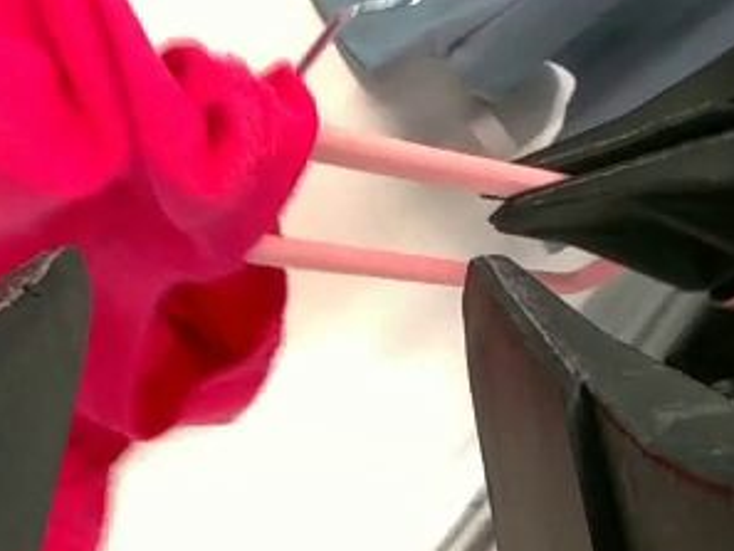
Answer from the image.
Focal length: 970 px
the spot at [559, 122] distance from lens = 46.7 centimeters
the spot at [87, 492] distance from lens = 40.0 centimeters
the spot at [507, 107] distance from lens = 50.5 centimeters
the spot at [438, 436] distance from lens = 48.8 centimeters
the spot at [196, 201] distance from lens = 20.5 centimeters
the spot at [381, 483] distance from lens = 47.0 centimeters
